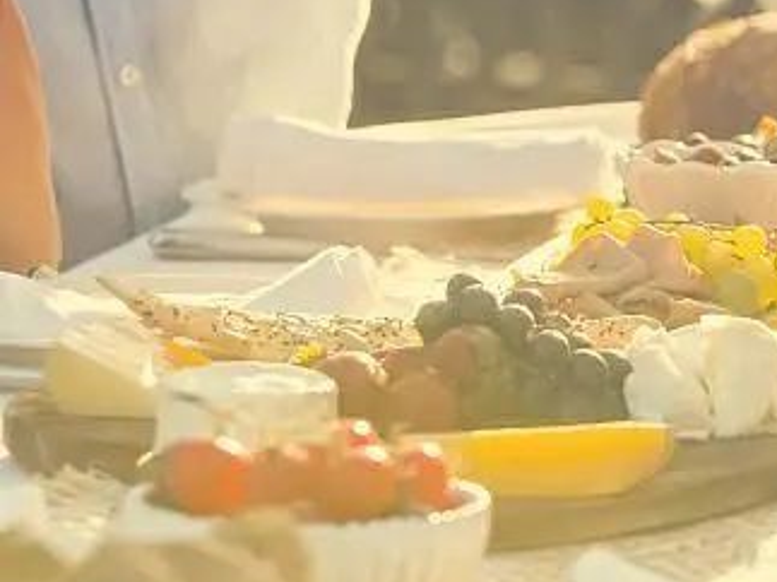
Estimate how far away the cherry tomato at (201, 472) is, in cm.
177.0
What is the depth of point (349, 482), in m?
1.860
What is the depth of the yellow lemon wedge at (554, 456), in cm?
228.1
